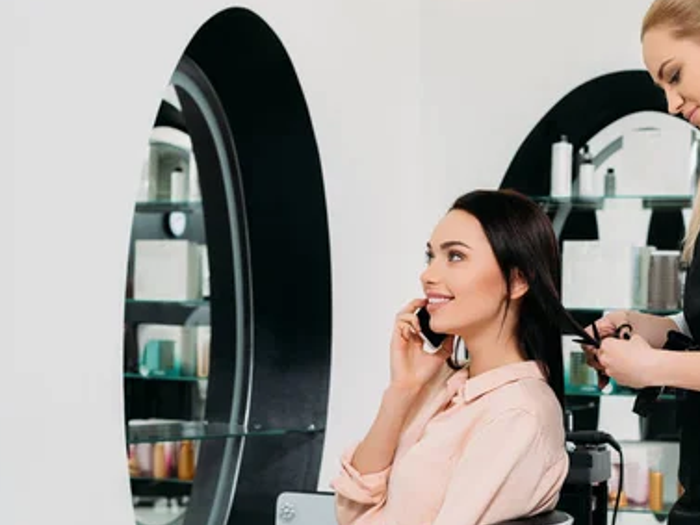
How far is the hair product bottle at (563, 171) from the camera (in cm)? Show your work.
Opposite edges: (563, 134), (561, 199)
Physical span ≈ 19.8 cm
Span in the image = √((563 − 561)² + (199 − 134)²) = 65 px
Focal length ≈ 1190 px
Depth = focal length × physical span ÷ span in the image = 1190 × 19.8 ÷ 65 = 362.5 cm
